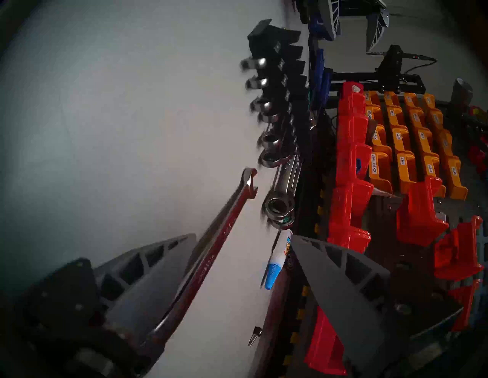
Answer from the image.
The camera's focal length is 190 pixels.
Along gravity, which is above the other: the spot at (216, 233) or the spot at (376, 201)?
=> the spot at (376, 201)
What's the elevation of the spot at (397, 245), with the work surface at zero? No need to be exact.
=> 26 centimeters
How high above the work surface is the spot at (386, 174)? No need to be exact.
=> 22 centimeters
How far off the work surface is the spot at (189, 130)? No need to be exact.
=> 0 centimeters
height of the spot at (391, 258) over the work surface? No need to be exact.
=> 24 centimeters
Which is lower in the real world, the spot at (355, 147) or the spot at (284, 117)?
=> the spot at (284, 117)
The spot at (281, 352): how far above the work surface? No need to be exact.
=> 2 centimeters
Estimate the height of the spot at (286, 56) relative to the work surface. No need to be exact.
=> 3 centimeters
